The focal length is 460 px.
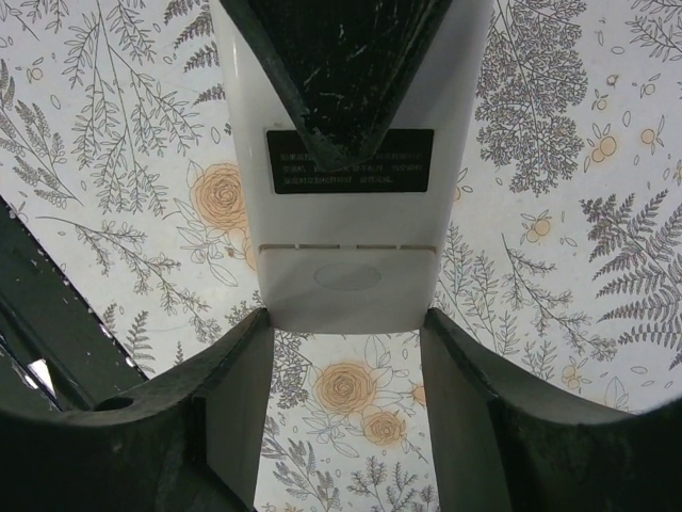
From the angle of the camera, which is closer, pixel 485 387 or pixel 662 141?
pixel 485 387

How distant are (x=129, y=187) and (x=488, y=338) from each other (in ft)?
0.799

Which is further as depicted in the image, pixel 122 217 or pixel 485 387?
pixel 122 217

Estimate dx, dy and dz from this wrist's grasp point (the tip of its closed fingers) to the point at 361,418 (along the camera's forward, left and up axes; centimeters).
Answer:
(16.8, -1.2, -9.3)

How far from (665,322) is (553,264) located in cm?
9.2

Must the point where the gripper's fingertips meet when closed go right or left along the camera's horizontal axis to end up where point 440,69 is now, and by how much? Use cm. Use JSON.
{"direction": "right", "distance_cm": 1.8}

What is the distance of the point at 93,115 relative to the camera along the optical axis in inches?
10.32

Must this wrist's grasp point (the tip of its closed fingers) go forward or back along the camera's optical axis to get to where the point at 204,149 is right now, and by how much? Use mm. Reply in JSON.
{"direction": "forward", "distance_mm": 119}

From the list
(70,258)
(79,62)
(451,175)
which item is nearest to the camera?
(451,175)

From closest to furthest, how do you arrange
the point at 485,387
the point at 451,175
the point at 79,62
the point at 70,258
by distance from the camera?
the point at 485,387
the point at 451,175
the point at 79,62
the point at 70,258

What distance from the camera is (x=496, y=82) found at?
0.260m

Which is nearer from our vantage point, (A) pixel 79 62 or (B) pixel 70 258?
(A) pixel 79 62

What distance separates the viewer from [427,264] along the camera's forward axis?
0.411 ft

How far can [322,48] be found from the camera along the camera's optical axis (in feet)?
0.262

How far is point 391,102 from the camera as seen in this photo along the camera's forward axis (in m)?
0.086

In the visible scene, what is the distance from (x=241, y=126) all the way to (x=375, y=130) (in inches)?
1.15

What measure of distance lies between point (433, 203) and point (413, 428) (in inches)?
2.09

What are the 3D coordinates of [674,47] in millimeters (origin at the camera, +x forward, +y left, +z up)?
(256, -189, 118)

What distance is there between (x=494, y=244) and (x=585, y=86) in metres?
0.103

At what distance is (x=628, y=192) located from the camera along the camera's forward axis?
10.93 inches

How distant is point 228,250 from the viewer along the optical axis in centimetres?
28.4

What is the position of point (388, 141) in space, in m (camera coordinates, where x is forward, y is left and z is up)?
(0.100, -0.010, 0.025)

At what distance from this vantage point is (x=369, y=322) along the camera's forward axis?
0.464 feet

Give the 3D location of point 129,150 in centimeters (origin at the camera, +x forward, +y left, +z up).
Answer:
(26.8, 12.2, 6.1)

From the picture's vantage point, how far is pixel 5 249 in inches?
11.10

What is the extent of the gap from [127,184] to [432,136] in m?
0.227

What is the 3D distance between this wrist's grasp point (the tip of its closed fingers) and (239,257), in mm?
152
